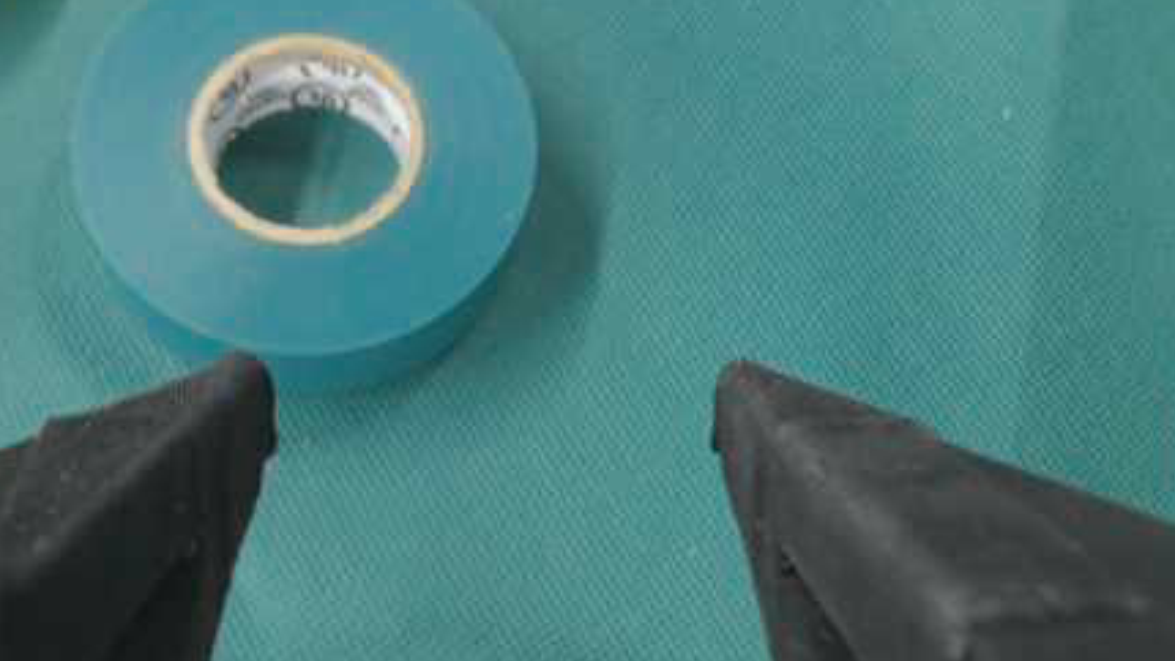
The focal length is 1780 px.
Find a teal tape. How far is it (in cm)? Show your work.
Location: (258, 36)
Endpoints: (116, 38), (495, 267)
Size in the image = sqrt((495 - 116)^2 + (267 - 38)^2) = 443 px
Physical size: about 7.0 cm
Depth = focal length * physical size / size in the image = 1780 * 7.0 / 443 = 28.1 cm
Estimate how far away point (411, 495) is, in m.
0.274
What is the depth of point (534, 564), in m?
0.271
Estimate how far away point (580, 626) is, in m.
0.268
